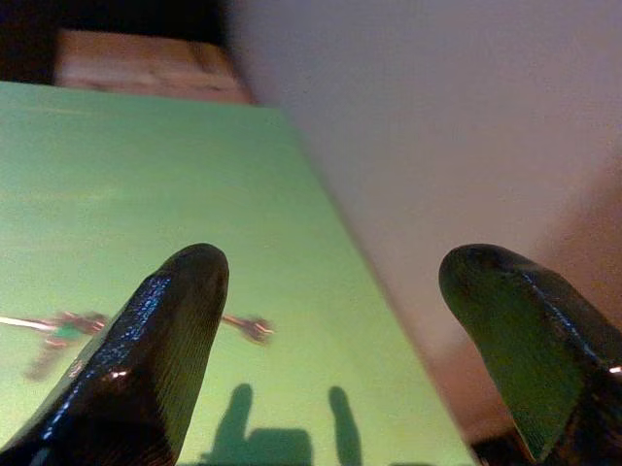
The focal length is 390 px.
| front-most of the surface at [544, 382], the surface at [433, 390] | the surface at [544, 382] |
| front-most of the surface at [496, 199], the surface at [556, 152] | the surface at [556, 152] |
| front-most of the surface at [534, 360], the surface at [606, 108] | the surface at [534, 360] |
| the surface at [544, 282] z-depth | 0.07 m |
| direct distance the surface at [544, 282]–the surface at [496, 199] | 0.24 m |
